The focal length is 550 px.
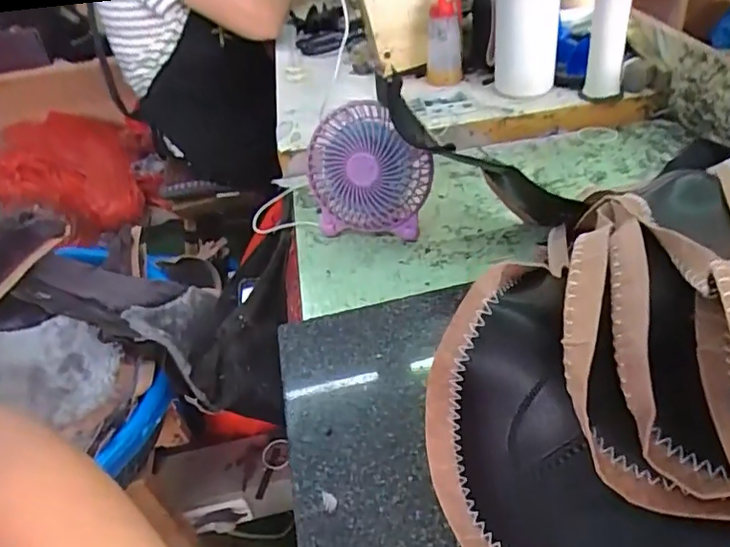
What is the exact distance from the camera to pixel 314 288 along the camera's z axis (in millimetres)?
536

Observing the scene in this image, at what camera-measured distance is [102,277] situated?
2.511ft

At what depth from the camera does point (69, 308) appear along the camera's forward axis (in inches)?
27.57

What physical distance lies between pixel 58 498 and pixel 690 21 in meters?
2.721

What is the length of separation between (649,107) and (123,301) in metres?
0.746

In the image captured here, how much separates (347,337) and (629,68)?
23.38 inches

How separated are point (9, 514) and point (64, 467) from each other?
3.4cm

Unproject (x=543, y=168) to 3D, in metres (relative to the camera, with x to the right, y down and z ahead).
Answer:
(0.221, -0.129, 0.669)

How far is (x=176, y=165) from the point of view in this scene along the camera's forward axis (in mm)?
1068

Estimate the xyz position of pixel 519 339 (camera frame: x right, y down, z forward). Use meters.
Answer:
(0.078, 0.033, 0.272)

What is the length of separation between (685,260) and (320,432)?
25.1 cm

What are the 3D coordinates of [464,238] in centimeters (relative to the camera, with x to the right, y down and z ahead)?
(10.3, -3.6, 56.7)

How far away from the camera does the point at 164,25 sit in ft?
2.820

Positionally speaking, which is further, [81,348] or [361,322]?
[81,348]

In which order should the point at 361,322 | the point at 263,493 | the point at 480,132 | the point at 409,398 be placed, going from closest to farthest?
the point at 409,398 → the point at 361,322 → the point at 480,132 → the point at 263,493

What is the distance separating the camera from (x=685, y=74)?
71.1cm

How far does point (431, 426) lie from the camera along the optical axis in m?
0.281

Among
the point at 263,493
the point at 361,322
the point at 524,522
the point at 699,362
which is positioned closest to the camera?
the point at 699,362

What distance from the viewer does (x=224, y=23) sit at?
2.717 feet

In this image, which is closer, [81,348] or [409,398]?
[409,398]

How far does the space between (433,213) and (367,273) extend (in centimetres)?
11.2

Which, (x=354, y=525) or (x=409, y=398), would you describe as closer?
(x=354, y=525)

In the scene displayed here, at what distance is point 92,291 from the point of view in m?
0.723
